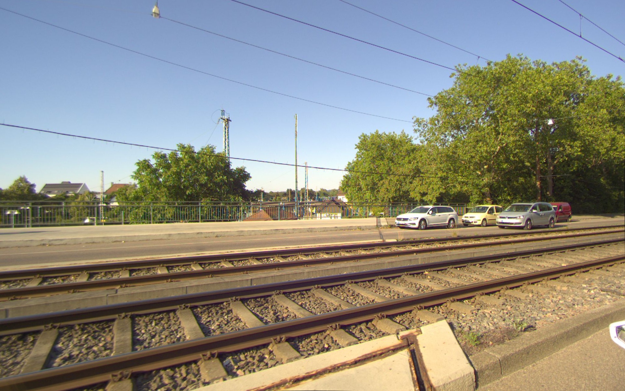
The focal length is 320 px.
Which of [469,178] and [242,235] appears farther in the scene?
[469,178]

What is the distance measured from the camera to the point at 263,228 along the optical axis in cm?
1651

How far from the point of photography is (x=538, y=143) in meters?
33.2

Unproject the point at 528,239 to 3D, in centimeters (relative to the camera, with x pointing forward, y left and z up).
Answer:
(1015, -677, -126)

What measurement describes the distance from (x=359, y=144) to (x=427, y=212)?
48474mm

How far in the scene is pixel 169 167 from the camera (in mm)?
21345

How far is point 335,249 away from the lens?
8971 millimetres

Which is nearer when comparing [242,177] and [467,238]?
[467,238]

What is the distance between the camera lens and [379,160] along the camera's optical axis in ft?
202

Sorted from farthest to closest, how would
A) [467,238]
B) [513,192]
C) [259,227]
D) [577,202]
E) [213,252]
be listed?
[577,202], [513,192], [259,227], [467,238], [213,252]

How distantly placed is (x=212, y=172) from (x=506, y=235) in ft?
58.3

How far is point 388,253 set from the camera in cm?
806

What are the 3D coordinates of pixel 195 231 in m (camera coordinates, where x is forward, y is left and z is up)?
(14.80, 5.52, -1.49)

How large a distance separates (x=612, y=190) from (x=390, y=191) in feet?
143

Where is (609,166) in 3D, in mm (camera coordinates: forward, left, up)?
(60856, -55884, 5612)

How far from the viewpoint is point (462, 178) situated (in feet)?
123

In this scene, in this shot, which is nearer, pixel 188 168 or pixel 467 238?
pixel 467 238

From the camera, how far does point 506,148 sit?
114 feet

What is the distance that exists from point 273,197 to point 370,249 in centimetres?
1449

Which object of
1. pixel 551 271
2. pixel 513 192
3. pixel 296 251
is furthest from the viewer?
pixel 513 192

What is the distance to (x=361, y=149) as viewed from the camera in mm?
65885

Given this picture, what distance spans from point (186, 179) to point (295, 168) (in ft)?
160

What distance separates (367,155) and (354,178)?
7414mm
